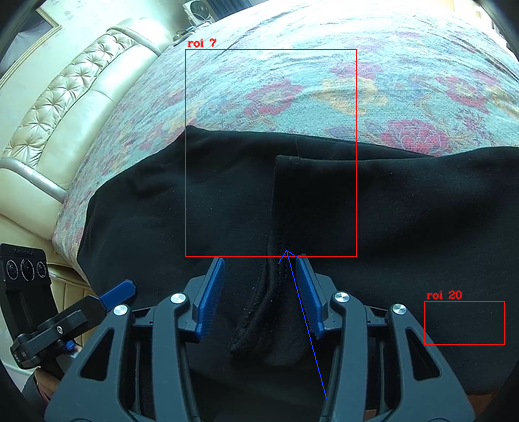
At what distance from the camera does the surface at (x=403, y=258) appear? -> 0.101 metres
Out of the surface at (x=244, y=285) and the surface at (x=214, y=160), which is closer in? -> The surface at (x=244, y=285)
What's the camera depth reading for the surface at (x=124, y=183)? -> 0.268 metres
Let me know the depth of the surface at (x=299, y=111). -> 0.209 metres
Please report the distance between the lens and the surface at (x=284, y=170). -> 0.141 metres
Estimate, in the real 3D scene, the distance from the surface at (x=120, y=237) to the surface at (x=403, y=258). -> 0.307 metres
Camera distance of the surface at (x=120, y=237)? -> 0.221 metres
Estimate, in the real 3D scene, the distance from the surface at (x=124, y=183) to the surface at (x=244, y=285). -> 0.265 metres
